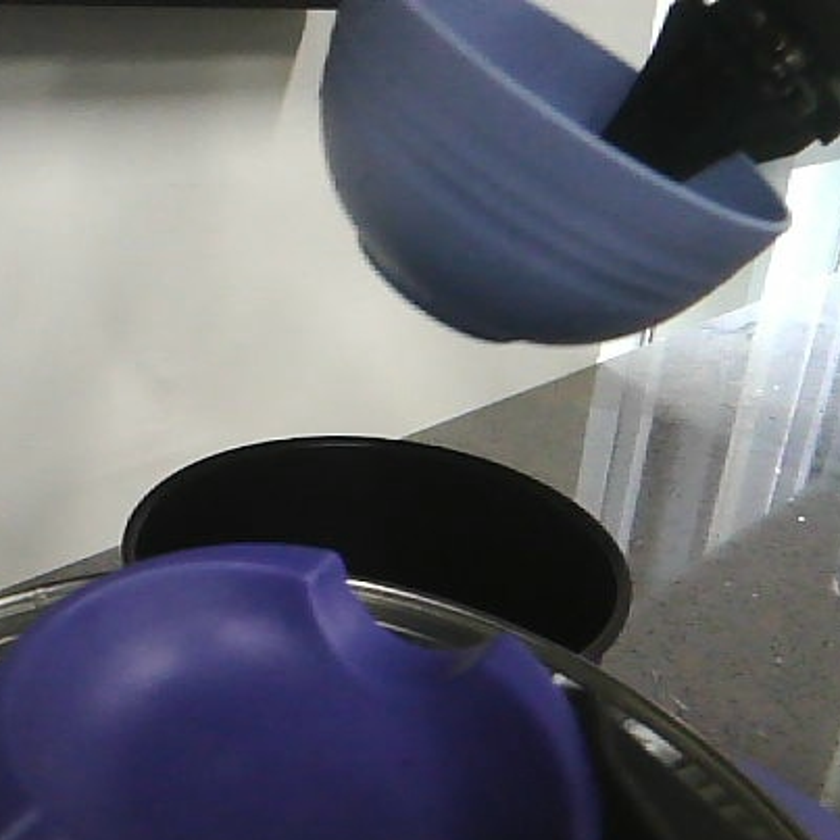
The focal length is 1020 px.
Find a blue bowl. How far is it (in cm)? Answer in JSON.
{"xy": [486, 196], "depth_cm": 25.8}
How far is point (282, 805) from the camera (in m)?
0.097
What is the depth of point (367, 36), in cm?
26.6
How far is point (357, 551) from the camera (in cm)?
46.0
